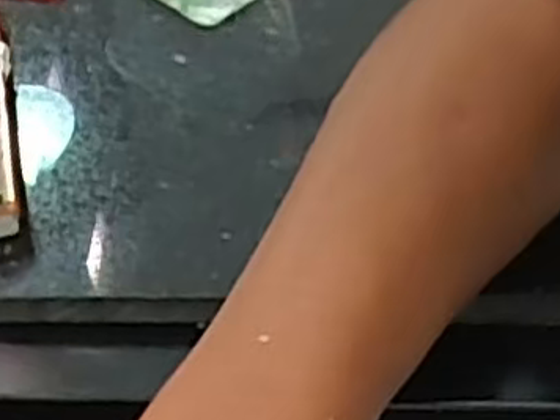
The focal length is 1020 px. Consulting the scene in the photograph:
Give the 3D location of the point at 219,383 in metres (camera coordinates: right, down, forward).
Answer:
(-0.017, 0.047, 0.278)

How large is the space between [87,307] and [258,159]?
95mm

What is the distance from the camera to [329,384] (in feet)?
0.895

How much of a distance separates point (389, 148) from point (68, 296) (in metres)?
0.143

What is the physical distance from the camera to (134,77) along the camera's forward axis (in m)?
0.466

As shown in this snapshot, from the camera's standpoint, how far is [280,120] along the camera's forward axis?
1.449 ft

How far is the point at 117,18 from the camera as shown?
49.9 cm

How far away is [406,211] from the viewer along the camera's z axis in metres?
0.313

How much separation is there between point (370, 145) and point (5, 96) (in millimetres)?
194

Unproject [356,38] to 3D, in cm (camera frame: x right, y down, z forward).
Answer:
(3.6, -8.2, 48.8)

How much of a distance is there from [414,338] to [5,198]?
7.05 inches

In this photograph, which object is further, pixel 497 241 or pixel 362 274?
pixel 497 241

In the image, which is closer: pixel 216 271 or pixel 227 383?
pixel 227 383

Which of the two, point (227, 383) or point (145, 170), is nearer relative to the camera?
point (227, 383)

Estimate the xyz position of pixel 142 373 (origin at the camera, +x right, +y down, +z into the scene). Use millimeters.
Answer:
(-57, 68, 425)

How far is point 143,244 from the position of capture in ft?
1.318

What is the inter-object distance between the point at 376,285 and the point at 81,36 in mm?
251

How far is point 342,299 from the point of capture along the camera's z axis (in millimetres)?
289

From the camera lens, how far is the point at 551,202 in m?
0.366

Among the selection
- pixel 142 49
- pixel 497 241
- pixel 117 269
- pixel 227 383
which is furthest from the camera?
pixel 142 49

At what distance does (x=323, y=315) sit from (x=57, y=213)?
0.553ft

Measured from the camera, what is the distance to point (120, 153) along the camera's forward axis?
43.4cm

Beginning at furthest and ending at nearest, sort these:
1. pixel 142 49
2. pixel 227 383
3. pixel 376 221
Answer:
1. pixel 142 49
2. pixel 376 221
3. pixel 227 383
